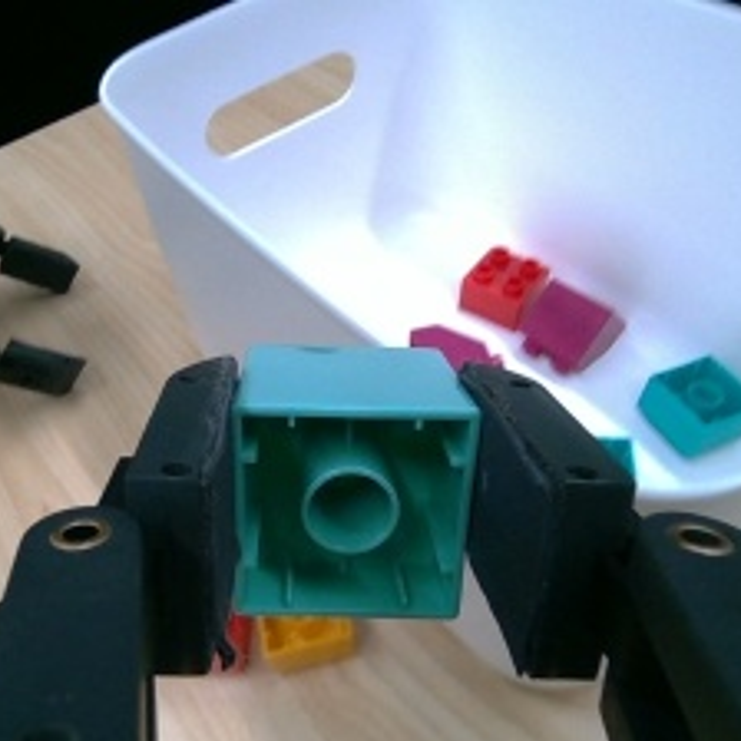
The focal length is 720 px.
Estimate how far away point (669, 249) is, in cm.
30.1
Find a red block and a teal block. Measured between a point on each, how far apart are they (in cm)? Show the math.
Red block: pixel (507, 276), depth ~ 34.5 cm
Teal block: pixel (696, 405), depth ~ 28.4 cm
Gap in the image plane ~ 8.4 cm
Depth gap = 34.5 - 28.4 = 6.1 cm
Distance = sqrt(gap in the image plane**2 + depth gap**2) = sqrt(8.4**2 + 6.1**2) = 10.4 cm
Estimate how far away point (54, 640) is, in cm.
5.8
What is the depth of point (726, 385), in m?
0.291
